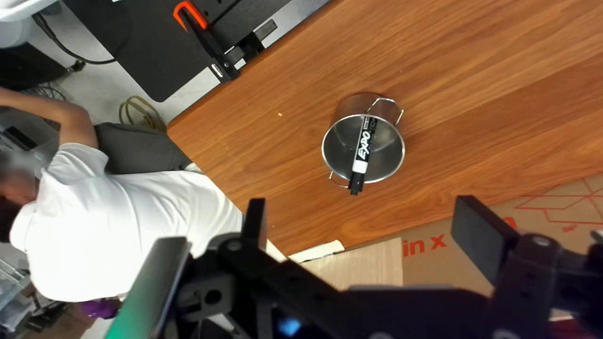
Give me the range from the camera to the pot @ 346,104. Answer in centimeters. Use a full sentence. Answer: The range from the camera to the pot @ 346,104 is 43 cm.
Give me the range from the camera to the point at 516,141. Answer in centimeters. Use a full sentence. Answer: The range from the camera to the point at 516,141 is 43 cm.
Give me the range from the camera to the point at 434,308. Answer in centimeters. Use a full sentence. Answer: The range from the camera to the point at 434,308 is 8 cm.
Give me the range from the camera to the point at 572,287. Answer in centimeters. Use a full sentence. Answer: The range from the camera to the point at 572,287 is 10 cm.
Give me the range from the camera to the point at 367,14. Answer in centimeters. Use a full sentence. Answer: The range from the camera to the point at 367,14 is 38 cm.
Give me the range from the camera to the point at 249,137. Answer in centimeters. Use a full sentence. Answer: The range from the camera to the point at 249,137 is 52 cm.
